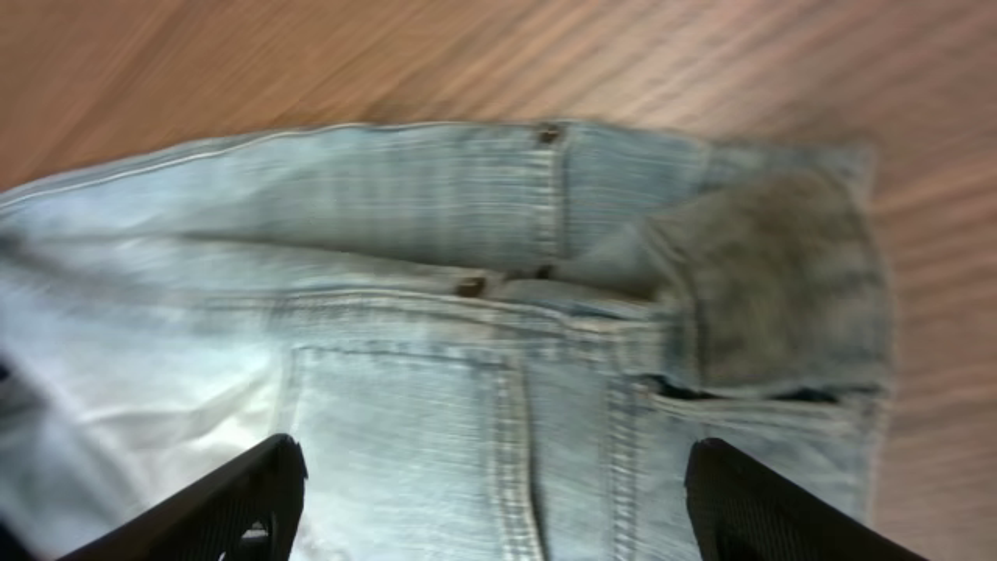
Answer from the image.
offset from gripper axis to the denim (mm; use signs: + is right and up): [+33, +2]
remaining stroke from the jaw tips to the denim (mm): 115
